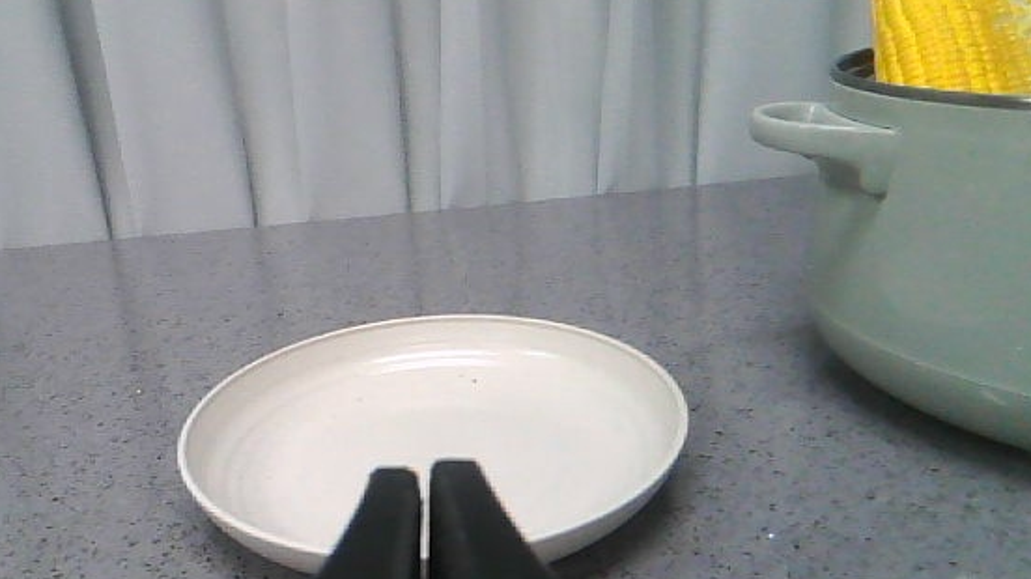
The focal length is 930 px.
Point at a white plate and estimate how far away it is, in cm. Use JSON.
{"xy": [572, 417], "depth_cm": 39.1}
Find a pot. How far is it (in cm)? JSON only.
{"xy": [923, 249], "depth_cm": 33.6}
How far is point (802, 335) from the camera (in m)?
0.475
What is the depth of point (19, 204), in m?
0.760
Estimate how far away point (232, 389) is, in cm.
40.4
